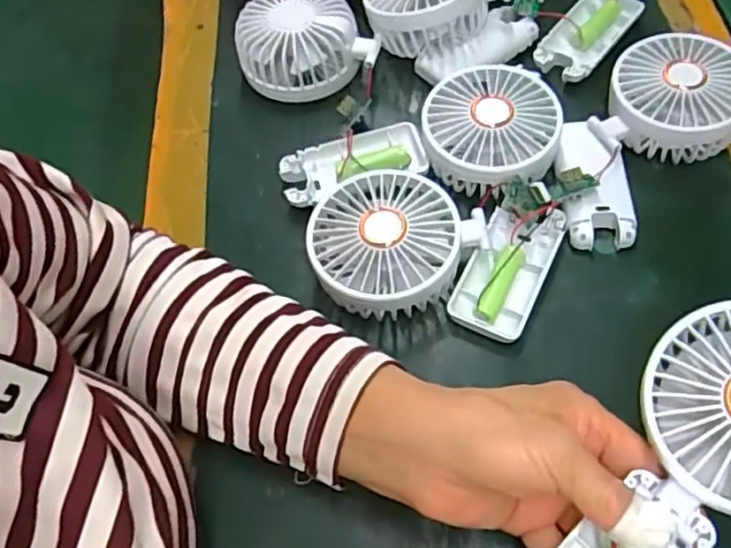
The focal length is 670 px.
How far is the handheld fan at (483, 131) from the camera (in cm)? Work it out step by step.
Edges: (420, 125), (564, 125)
Physical size ~ 9.1 cm
Apparent size = 564 - 420 = 144 px
Distance from the camera = focal length * physical size / apparent size = 670 * 9.1 / 144 = 42.3 cm
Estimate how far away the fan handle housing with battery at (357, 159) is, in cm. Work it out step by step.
Edges: (283, 186), (422, 143)
Physical size ~ 9.6 cm
Apparent size = sqrt((422 - 283)**2 + (186 - 143)**2) = 145 px
Distance from the camera = focal length * physical size / apparent size = 670 * 9.6 / 145 = 44.4 cm
